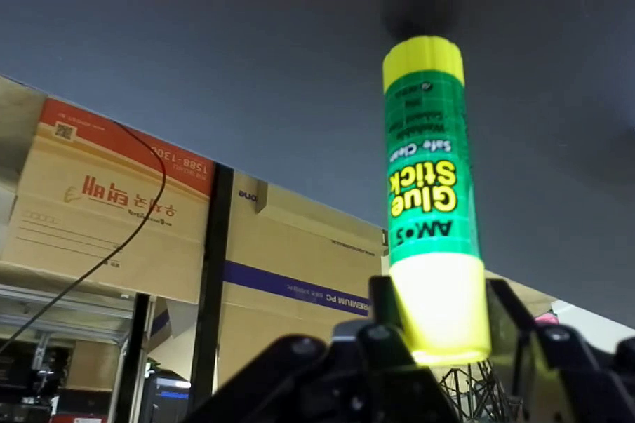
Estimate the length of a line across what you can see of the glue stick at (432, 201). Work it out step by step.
Physical size: about 2.8 cm
Endpoints: (388, 206), (474, 197)
Size in the image = sqrt((474 - 388)^2 + (206 - 197)^2) = 86 px
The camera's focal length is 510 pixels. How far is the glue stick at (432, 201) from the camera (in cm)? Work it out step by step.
Depth = focal length * physical size / size in the image = 510 * 2.8 / 86 = 16.6 cm
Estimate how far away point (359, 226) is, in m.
1.661
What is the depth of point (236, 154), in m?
0.264
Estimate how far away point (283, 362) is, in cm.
11.3
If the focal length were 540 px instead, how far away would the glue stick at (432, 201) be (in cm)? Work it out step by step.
Depth = focal length * physical size / size in the image = 540 * 2.8 / 86 = 17.6 cm
